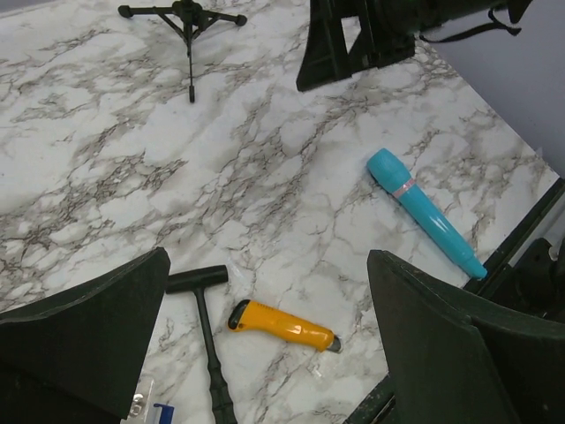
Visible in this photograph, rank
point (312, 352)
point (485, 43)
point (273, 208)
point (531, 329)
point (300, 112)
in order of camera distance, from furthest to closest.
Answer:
point (485, 43), point (300, 112), point (273, 208), point (312, 352), point (531, 329)

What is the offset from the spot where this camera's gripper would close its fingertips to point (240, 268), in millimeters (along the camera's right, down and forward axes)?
(-49, 46, 285)

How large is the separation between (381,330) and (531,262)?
53.3cm

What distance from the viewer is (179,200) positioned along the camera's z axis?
44.7 cm

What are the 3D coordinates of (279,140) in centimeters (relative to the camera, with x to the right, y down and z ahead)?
(-0.8, -11.3, 51.9)

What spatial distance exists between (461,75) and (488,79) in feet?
0.173

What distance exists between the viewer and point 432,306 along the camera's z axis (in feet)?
0.283

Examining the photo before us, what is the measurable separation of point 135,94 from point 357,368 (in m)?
0.476

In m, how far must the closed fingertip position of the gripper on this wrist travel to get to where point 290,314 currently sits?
0.280

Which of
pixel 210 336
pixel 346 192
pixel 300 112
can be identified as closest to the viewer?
pixel 210 336

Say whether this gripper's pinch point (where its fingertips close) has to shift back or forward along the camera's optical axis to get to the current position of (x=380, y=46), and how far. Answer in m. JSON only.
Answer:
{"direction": "forward", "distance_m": 0.169}

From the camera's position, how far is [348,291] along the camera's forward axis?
456 mm

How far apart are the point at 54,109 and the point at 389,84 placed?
0.532 m

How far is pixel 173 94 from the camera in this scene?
1.656ft

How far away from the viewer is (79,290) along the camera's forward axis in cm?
9.9

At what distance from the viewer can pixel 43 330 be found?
0.073 metres

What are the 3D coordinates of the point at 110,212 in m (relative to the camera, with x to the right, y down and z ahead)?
(-0.213, -0.005, 0.421)

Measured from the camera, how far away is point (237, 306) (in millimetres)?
397

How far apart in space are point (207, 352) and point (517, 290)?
453mm

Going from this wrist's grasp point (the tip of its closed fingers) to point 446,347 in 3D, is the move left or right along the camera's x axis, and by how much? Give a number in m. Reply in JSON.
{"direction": "right", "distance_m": 0.044}

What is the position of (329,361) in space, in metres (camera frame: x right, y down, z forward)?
(0.054, 0.176, 0.417)

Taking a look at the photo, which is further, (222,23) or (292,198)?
(222,23)

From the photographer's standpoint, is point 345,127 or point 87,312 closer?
point 87,312

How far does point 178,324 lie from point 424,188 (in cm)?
41.5

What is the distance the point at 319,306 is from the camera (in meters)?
0.440

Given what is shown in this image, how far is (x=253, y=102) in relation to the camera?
1.751ft

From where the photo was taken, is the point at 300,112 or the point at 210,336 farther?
the point at 300,112
